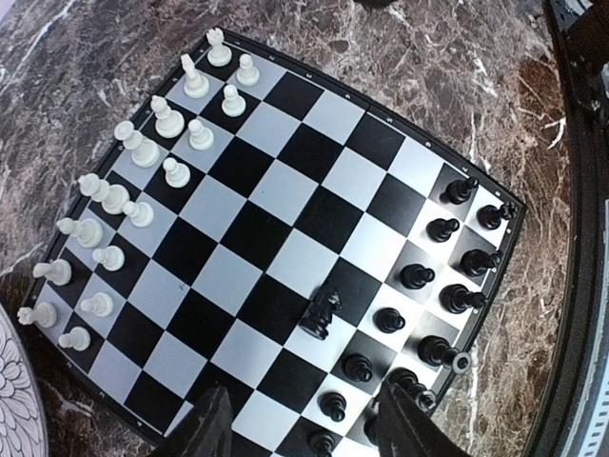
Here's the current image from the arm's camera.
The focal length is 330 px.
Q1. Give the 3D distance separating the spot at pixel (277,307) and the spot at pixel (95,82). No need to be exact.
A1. 24 cm

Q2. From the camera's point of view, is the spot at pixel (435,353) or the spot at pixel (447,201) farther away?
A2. the spot at pixel (447,201)

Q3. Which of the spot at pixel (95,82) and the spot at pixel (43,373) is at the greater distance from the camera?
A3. the spot at pixel (95,82)

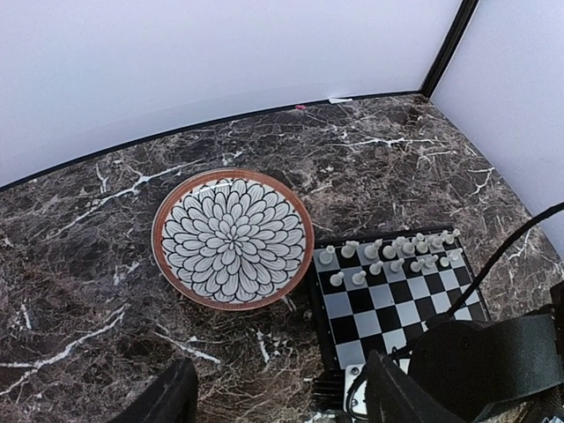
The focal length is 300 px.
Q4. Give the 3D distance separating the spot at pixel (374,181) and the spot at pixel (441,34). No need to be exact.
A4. 52 cm

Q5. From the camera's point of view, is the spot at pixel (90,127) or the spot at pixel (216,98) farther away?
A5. the spot at pixel (216,98)

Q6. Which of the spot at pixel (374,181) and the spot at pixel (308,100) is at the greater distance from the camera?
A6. the spot at pixel (308,100)

